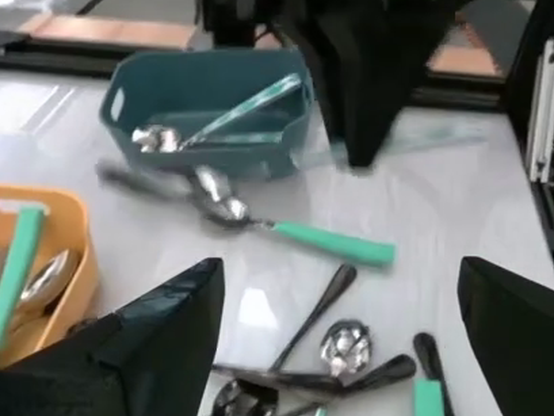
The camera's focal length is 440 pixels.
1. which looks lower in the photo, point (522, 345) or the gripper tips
Point (522, 345).
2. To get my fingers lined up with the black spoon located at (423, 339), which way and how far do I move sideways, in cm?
8.7 centimetres right.
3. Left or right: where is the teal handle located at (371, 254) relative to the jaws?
Right.
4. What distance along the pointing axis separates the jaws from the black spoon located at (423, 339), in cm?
18.5 centimetres.
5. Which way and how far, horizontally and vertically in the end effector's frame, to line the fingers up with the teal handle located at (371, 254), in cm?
5.5 centimetres right, 11.5 centimetres down.
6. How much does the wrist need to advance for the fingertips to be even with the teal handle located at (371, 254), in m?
0.251 metres.
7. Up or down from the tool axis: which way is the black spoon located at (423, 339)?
Down.
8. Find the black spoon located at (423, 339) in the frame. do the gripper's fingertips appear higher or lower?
Higher.
